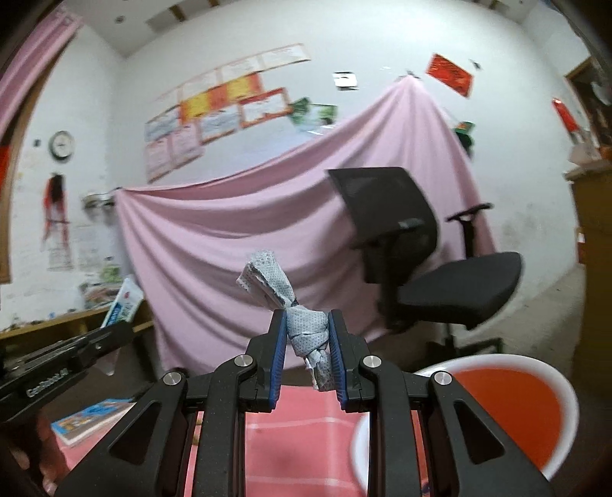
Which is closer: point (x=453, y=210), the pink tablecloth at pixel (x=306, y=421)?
pink tablecloth at pixel (x=306, y=421)
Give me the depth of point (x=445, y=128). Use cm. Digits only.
93.6
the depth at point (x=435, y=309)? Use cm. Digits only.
49.0
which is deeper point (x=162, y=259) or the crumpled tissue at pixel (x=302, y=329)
point (x=162, y=259)
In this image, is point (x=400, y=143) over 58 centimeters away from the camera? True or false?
True
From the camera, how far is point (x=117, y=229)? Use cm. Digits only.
116.6
